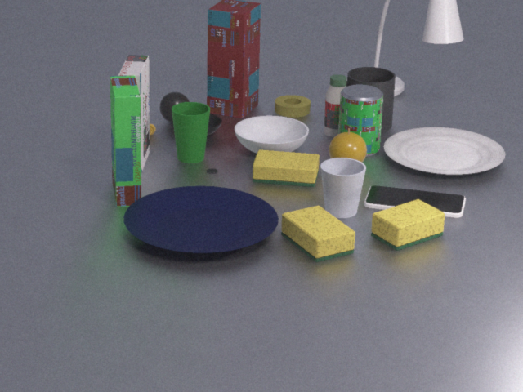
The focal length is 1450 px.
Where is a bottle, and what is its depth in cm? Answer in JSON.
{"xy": [333, 104], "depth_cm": 258.2}
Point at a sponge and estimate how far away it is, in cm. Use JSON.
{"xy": [407, 224], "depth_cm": 219.3}
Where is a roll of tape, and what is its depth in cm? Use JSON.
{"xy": [292, 106], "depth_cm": 268.7}
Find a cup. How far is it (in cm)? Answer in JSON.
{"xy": [190, 131], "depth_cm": 245.1}
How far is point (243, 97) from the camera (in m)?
2.663
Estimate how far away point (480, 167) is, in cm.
246.9
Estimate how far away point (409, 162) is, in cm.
247.7
